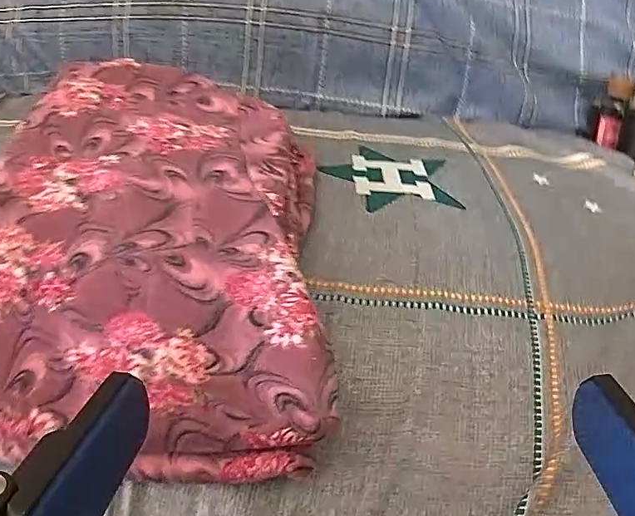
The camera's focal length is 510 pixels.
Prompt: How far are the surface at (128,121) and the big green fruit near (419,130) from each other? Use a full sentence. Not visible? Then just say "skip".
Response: skip

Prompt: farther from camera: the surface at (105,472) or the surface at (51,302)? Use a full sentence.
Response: From the camera's viewpoint, the farther of the surface at (105,472) and the surface at (51,302) is the surface at (51,302).

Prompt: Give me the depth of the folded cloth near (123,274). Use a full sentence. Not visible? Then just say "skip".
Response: From the viewpoint of this photo, the folded cloth near (123,274) is 231 mm away.

